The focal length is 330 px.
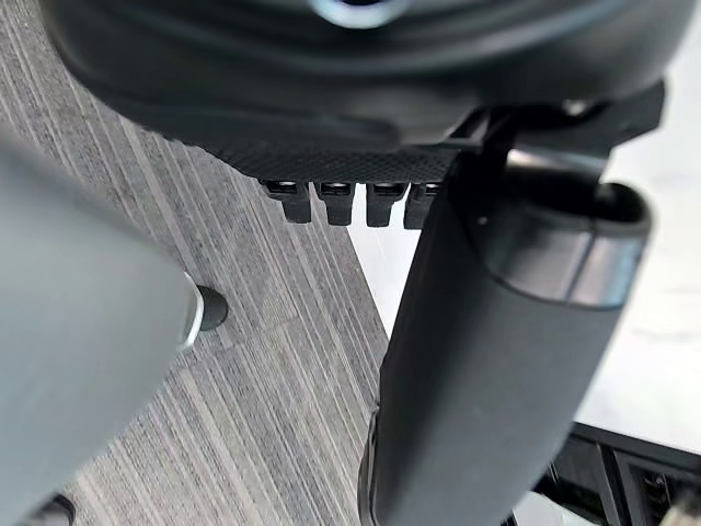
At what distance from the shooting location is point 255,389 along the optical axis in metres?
0.514

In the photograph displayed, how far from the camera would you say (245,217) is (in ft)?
1.717

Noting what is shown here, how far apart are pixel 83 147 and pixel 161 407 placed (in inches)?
14.57

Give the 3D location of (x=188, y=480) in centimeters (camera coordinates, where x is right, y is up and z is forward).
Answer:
(-25.5, -29.1, 46.6)

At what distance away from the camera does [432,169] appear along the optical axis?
8.0 centimetres

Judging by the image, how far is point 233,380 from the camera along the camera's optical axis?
50.1cm

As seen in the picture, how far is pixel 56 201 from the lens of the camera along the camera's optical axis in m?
0.125

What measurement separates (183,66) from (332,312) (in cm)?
55.1

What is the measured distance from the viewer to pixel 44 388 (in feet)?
0.399

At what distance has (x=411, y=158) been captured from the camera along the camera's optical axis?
0.075 meters

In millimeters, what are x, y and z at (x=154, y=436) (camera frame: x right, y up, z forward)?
(-294, -221, 452)

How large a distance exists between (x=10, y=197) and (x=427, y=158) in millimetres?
137

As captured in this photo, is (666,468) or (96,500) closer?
(666,468)

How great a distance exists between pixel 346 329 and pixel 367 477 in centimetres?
52.2

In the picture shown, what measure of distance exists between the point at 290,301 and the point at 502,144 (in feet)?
1.737

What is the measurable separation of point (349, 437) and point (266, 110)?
614 millimetres

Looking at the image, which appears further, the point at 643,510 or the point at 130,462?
the point at 130,462

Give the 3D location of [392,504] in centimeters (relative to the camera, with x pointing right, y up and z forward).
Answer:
(0.5, -4.3, 6.2)

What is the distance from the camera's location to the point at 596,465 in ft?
1.157

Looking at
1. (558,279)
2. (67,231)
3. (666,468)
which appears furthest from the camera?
(666,468)

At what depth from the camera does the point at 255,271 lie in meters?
0.525

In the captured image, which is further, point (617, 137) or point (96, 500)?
point (96, 500)

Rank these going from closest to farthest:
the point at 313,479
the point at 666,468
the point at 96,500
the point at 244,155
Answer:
the point at 244,155
the point at 666,468
the point at 96,500
the point at 313,479
